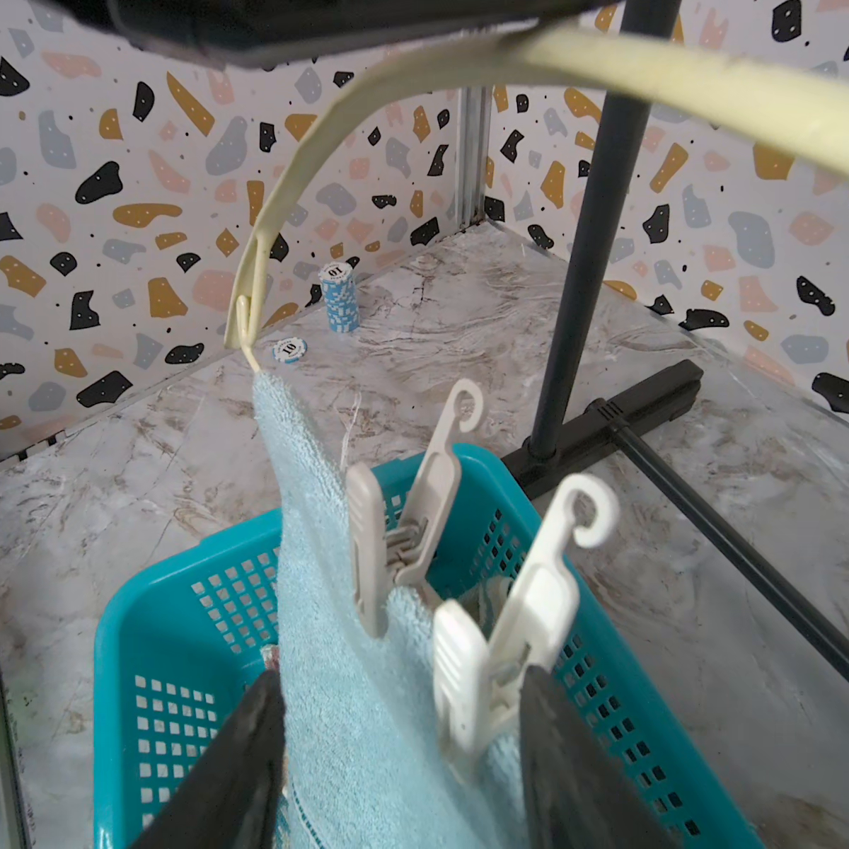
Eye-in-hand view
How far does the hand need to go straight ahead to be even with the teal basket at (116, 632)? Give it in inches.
roughly 4.9 in

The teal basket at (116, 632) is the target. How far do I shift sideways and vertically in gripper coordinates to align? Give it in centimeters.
left 16.2 cm, down 12.9 cm

